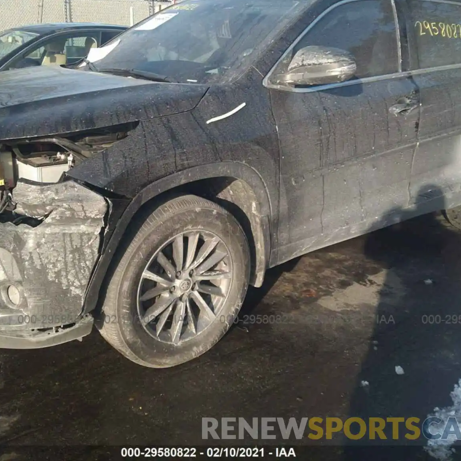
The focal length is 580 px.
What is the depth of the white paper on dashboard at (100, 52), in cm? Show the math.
Edges: (85, 57), (120, 42)
Real size ≈ 27.2 cm
Size in pixels = sqrt((120 - 85)^2 + (57 - 42)^2) = 38 px
Distance = focal length * real size / size in pixels = 580 * 27.2 / 38 = 415.2 cm
